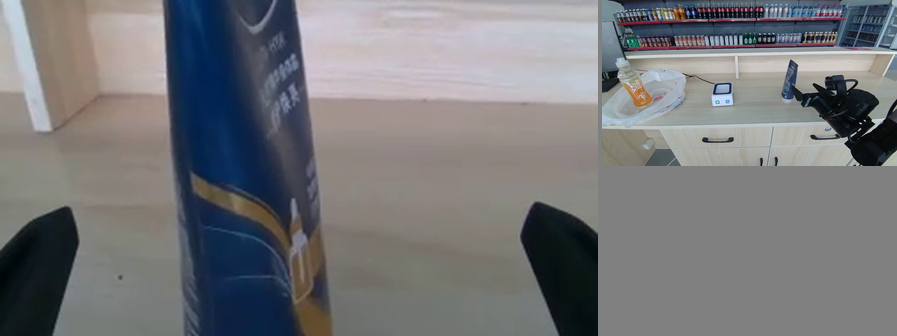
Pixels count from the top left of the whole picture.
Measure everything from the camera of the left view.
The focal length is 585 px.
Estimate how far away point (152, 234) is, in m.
0.33
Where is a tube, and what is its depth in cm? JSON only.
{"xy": [250, 193], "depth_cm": 15.3}
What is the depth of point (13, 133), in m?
0.47
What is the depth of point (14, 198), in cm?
37.2
